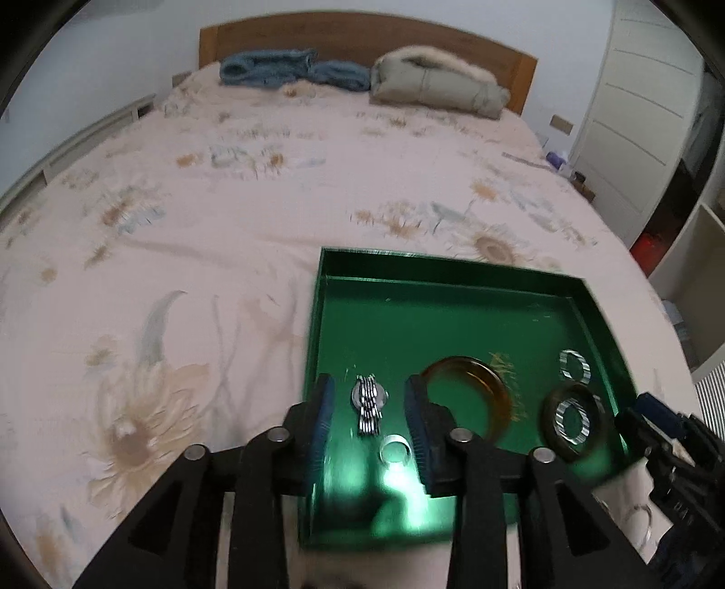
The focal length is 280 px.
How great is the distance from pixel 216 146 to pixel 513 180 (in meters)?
0.646

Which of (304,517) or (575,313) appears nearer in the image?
(304,517)

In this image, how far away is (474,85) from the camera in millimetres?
743

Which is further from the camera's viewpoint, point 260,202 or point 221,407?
point 260,202

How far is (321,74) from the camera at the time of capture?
82.1 centimetres

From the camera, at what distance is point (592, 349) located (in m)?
0.233

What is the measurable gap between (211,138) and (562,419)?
78.5 centimetres

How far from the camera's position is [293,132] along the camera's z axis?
0.517 metres

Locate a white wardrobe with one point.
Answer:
[635,127]

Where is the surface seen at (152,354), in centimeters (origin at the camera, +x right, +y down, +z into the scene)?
(-16.8, 3.6, 16.8)

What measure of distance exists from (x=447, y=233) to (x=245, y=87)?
1.141 m

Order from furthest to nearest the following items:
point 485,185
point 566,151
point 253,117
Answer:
point 566,151 → point 253,117 → point 485,185

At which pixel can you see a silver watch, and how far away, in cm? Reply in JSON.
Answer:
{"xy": [368, 408], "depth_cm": 16.8}

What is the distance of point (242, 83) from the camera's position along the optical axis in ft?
2.614

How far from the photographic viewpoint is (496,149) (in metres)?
0.688

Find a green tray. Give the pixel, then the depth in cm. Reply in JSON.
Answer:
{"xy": [453, 265], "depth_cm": 24.4}

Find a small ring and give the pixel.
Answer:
(395,453)

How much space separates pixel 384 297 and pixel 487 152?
26.16 inches

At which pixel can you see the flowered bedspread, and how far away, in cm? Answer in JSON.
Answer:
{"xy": [181, 272], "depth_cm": 22.3}

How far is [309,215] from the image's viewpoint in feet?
0.987

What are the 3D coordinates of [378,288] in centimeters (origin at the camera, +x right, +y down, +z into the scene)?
(0.8, -1.7, 24.6)

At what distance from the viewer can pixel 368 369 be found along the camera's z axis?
0.196 metres
